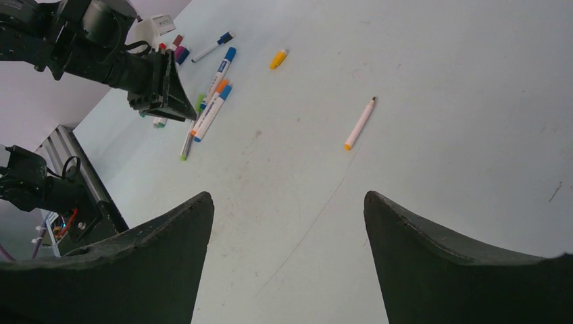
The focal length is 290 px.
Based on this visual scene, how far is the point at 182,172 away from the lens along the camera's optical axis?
51.0 centimetres

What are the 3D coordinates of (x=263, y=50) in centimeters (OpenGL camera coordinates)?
(-4.9, 21.5, -56.0)

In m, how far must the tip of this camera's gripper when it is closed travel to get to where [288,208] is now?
0.251

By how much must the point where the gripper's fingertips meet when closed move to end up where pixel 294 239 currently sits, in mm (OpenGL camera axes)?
(8, -81, -225)

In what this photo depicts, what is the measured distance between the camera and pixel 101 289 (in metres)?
0.062

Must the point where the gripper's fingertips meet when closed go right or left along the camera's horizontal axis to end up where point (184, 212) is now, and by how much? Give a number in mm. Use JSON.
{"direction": "left", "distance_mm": 39}

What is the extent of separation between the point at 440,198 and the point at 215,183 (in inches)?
12.63

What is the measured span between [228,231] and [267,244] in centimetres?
6.8

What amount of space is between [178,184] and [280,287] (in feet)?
0.850

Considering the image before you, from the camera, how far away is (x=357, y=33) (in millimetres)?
480

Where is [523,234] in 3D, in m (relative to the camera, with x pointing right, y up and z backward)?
(0.228, -0.070, -0.280)

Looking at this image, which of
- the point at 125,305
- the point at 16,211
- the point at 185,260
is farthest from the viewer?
the point at 16,211

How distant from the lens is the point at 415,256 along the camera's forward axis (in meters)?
0.088

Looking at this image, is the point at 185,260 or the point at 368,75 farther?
the point at 368,75

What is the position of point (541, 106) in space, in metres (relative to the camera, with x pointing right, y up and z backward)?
(0.283, 0.063, -0.322)

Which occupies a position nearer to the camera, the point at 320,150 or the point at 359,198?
the point at 359,198

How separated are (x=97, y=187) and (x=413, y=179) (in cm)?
59.1

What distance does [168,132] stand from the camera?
0.571 metres

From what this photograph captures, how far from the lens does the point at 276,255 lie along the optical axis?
37.4 centimetres

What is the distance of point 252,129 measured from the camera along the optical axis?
0.485 m

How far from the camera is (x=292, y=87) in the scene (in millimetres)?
488

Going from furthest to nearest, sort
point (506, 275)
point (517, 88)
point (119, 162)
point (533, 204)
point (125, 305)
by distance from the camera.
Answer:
point (119, 162), point (517, 88), point (533, 204), point (125, 305), point (506, 275)

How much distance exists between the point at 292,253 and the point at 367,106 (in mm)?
225

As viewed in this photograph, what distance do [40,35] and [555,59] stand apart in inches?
24.39

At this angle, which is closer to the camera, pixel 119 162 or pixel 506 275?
pixel 506 275

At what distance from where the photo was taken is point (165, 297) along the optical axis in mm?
93

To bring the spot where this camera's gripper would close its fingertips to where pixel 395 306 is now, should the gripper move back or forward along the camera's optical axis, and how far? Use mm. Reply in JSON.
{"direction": "back", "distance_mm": 44}
